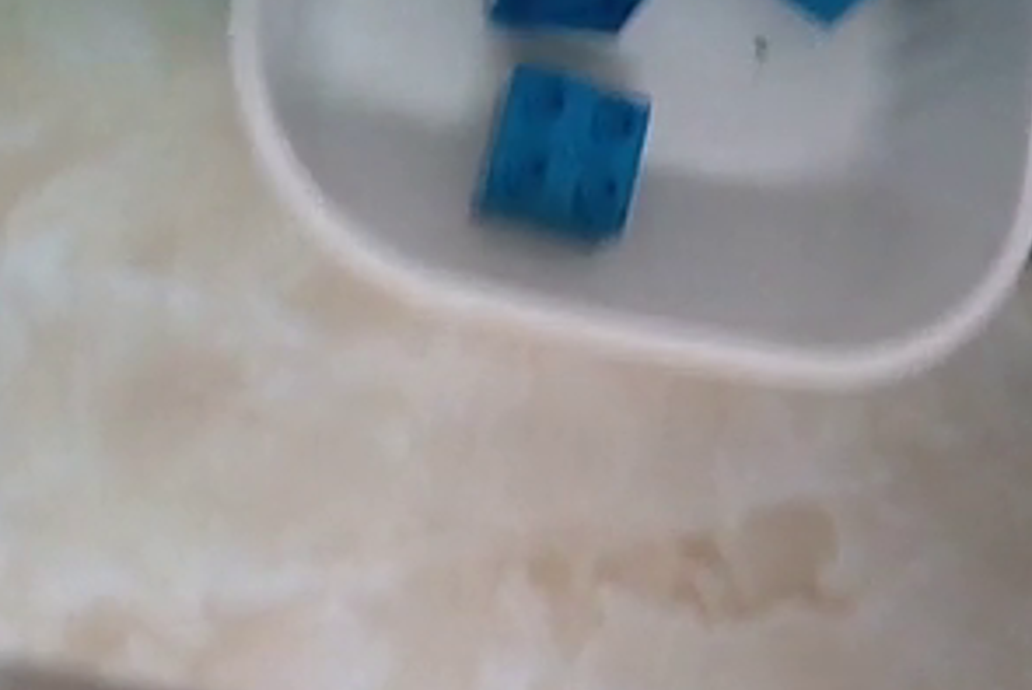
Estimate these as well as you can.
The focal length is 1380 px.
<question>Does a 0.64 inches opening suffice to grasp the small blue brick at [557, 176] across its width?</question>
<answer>nope</answer>
